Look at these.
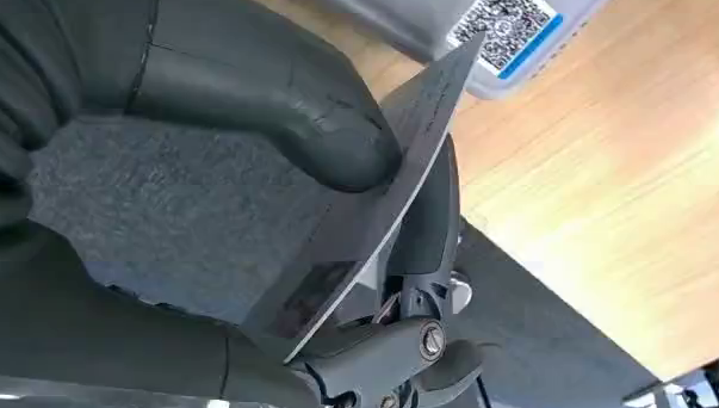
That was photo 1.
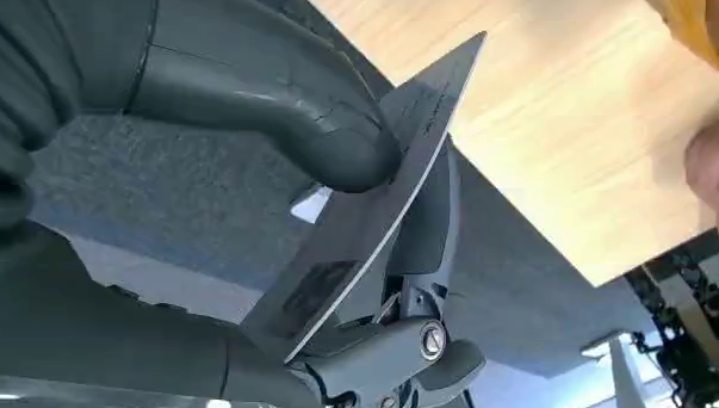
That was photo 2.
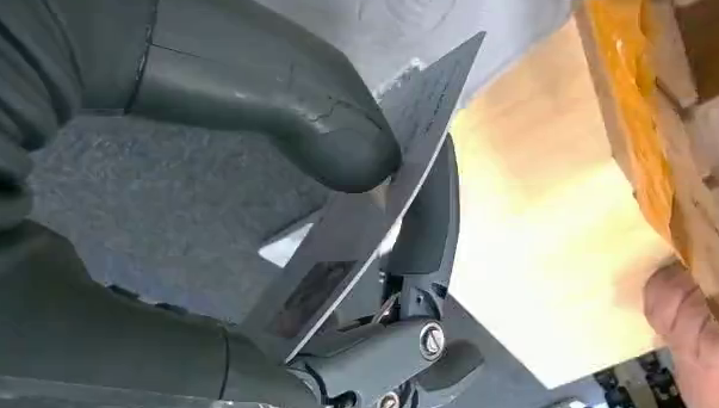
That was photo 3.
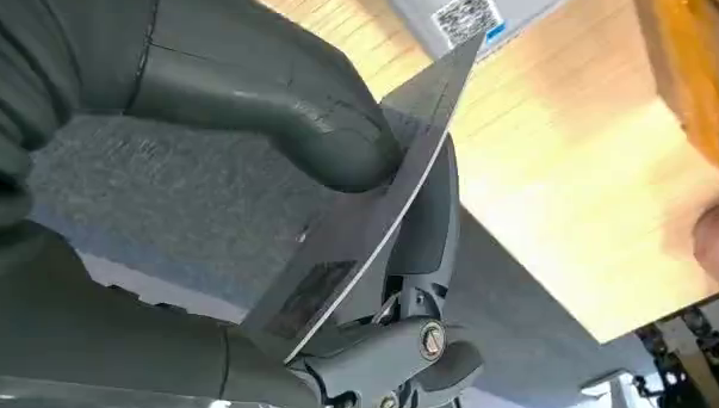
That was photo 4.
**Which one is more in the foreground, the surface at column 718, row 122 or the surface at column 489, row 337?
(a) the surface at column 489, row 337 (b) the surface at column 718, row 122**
(b)

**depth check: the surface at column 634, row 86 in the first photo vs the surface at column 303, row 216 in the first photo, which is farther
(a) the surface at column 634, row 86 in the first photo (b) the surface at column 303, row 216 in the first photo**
(b)

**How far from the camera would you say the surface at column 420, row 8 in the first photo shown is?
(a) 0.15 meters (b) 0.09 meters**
(a)

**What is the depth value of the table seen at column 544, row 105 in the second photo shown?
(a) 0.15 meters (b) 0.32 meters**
(b)

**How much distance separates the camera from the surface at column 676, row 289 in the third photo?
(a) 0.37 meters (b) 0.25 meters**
(a)

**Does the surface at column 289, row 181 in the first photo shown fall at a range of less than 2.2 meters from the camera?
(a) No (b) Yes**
(b)

